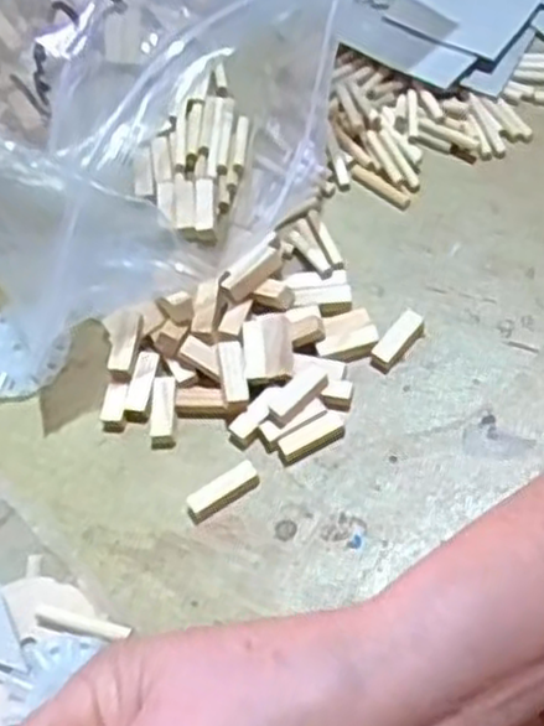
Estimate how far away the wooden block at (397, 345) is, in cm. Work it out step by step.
Edge pixels: (420, 315), (374, 367)
Real size ~ 2.8 cm
Size in pixels = sqrt((420 - 374)**2 + (367 - 315)**2) = 69 px
Focal length ~ 930 px
Distance from the camera = focal length * real size / size in pixels = 930 * 2.8 / 69 = 37.7 cm
